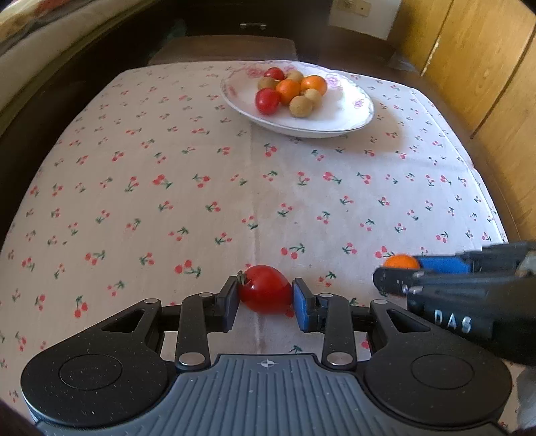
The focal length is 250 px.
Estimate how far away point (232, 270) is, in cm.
18.1
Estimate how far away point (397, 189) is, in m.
0.24
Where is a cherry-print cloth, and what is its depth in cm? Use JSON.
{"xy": [201, 151], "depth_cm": 24.0}
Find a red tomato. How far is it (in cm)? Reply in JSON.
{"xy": [264, 288], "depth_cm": 13.9}
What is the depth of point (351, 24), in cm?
96.3
